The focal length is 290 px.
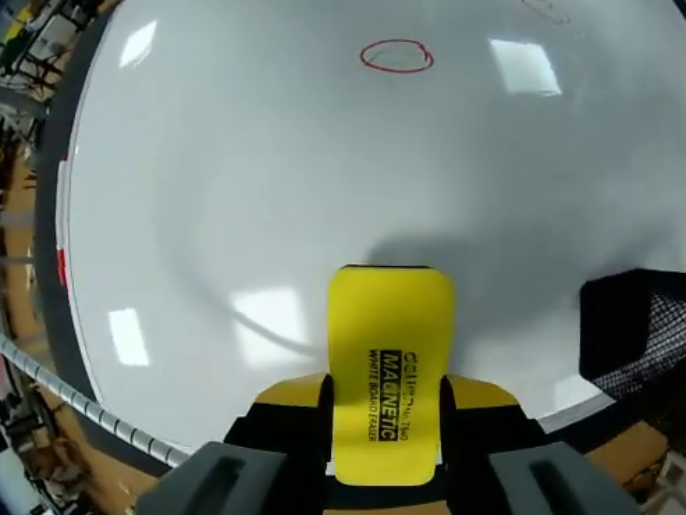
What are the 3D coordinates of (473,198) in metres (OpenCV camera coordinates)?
(0.073, -0.034, 0.151)

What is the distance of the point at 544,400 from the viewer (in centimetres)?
14.6

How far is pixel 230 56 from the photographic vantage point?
17.4 centimetres

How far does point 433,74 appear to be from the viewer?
6.00 inches

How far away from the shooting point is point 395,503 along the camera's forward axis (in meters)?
0.17

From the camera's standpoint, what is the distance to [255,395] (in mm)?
176

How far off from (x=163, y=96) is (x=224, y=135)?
0.09 m

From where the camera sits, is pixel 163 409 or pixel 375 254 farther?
pixel 163 409

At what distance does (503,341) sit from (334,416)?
0.351ft

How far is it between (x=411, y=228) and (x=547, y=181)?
9.3cm

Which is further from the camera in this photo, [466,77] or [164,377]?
[164,377]

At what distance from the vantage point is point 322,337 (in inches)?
6.58

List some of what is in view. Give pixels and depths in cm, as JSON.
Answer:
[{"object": "eraser", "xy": [391, 357], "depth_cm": 11.0}]

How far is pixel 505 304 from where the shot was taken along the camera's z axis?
0.15m

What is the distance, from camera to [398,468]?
0.365 ft

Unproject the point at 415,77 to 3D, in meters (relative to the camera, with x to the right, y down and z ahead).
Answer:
(0.041, -0.113, 0.154)

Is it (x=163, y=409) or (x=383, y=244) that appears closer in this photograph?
(x=383, y=244)

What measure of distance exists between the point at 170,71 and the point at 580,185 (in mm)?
331
